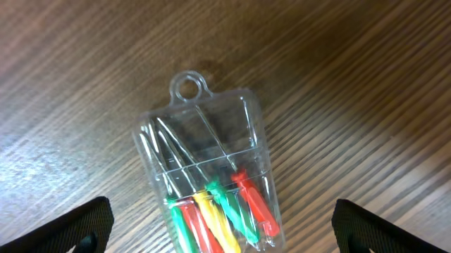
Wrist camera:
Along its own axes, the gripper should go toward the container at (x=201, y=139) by fourteen millimetres left and two millimetres up.
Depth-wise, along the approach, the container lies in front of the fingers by fifty-eight millimetres.
